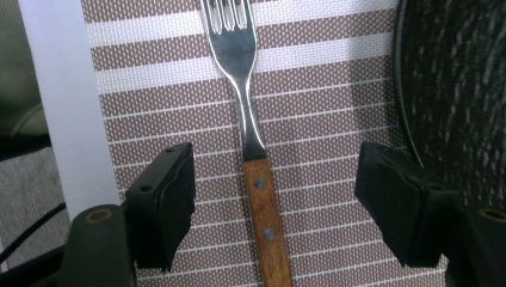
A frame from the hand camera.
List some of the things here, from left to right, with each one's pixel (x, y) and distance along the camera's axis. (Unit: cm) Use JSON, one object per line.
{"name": "fork with wooden handle", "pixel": [229, 29], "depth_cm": 12.8}
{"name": "brown striped placemat", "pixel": [322, 84], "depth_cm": 13.5}
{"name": "black round pan", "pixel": [450, 55], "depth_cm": 12.3}

